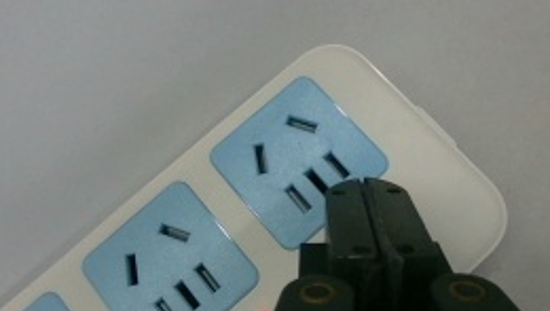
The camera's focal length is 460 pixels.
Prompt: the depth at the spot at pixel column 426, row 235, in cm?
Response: around 7.8 cm

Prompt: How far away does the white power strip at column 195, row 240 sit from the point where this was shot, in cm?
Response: around 11.8 cm

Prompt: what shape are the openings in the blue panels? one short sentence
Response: they're narrow rectangular slots.

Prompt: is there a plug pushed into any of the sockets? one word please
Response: no

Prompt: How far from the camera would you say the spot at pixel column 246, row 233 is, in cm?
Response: around 11.6 cm

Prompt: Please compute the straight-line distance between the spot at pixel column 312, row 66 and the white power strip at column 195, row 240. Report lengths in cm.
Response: around 5.5 cm

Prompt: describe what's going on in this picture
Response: a white power strip with light blue socket panels lies diagonally across a plain grey surface. a black gripper reaches in from the bottom, with its fingers close together over the edge of one of the panels. nothing is plugged in where the sockets can be seen.

